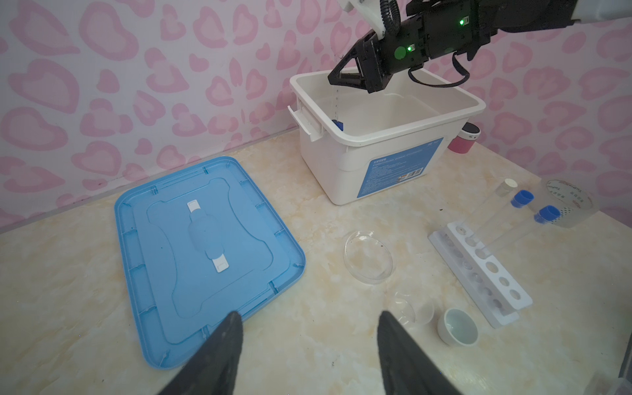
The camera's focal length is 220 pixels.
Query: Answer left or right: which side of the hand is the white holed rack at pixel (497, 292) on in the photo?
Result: right
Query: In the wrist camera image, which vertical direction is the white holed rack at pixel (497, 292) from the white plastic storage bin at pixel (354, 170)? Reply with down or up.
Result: down
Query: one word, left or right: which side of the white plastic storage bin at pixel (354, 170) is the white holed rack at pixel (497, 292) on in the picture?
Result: right
